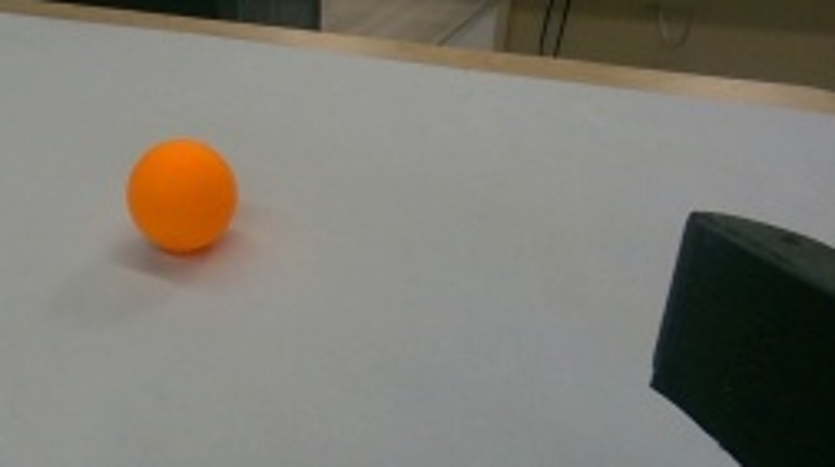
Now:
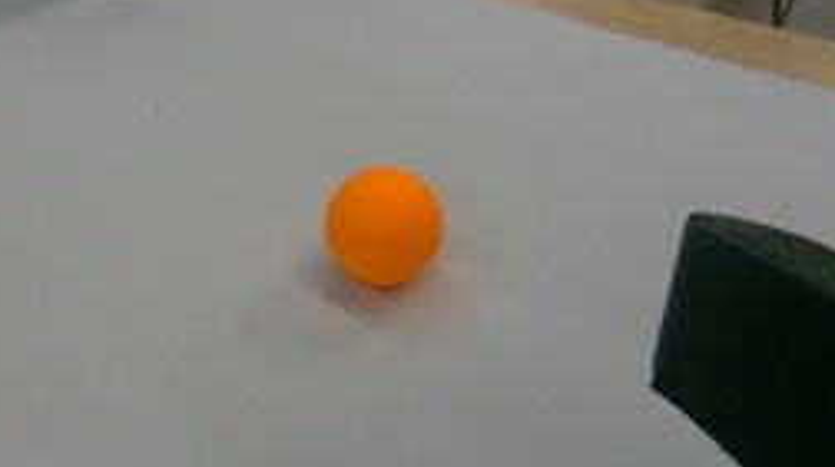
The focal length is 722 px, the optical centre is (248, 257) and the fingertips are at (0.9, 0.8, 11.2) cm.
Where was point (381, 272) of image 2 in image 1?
[184, 235]
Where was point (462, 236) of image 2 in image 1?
[262, 207]
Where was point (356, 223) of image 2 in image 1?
[154, 190]
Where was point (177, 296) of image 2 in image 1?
out of view
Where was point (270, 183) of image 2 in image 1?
[81, 194]
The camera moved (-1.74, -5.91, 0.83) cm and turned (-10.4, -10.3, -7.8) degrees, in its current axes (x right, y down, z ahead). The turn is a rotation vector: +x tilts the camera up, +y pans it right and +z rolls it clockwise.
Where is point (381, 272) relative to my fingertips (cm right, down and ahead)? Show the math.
Same point in image 1: (184, 235)
Lens distortion: small
With the camera's turn undone = (184, 235) rotated by (10.4, 10.3, 7.8) degrees = (327, 102)
Parallax in y = 102 - 272 = -170 px
Pixels from centre = 102 - 257 = -155 px
Depth = (focal length * move down - pixels from centre * move ahead) / parallax = (722 * (-5.91) - (-155) * 0.83) / (-170) = (-4267.02 - (-128.65)) / (-170) = -4138.37 / (-170) = 24.3 cm
Right of the camera = (x - centre x) * depth / focal length = (381 - 248) * 24.3 / 722 = 4.5 cm
Down from the camera = (y - centre y) * depth / focal length = (272 - 257) * 24.3 / 722 = 0.5 cm
From the fingertips = (right, down, depth) - fingertips = (4.5, 0.5, 24.3) - (0.9, 0.8, 11.2) = (3.6, -0.3, 13.1) cm
Between the fingers? no
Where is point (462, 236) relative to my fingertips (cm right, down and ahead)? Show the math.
Same point in image 1: (262, 207)
Lens distortion: small
With the camera's turn undone = (262, 207) rotated by (10.4, 10.3, 7.8) degrees = (412, 81)
Parallax in y = 81 - 236 = -155 px
Pixels from centre = 81 - 257 = -176 px
Depth = (focal length * move down - pixels from centre * move ahead) / parallax = (722 * (-5.91) - (-176) * 0.83) / (-155) = (-4267.02 - (-146.08)) / (-155) = -4120.94 / (-155) = 26.6 cm
Right of the camera = (x - centre x) * depth / focal length = (462 - 248) * 26.6 / 722 = 7.9 cm
Down from the camera = (y - centre y) * depth / focal length = (236 - 257) * 26.6 / 722 = -0.8 cm
From the fingertips = (right, down, depth) - fingertips = (7.9, -0.8, 26.6) - (0.9, 0.8, 11.2) = (7.0, -1.6, 15.4) cm
Between the fingers? no
